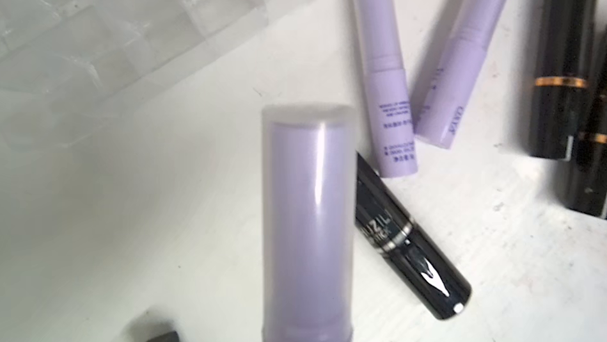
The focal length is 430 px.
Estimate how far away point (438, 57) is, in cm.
18.9
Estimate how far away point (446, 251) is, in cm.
19.3
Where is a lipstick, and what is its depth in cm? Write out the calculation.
Pixel: (388, 226)
Edge pixels: (382, 256), (418, 226)
Apparent size = sqrt((418 - 382)^2 + (256 - 226)^2) = 47 px
Real size ≈ 1.9 cm
Distance from the camera = focal length * real size / apparent size = 430 * 1.9 / 47 = 17.4 cm
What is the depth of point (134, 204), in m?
0.183
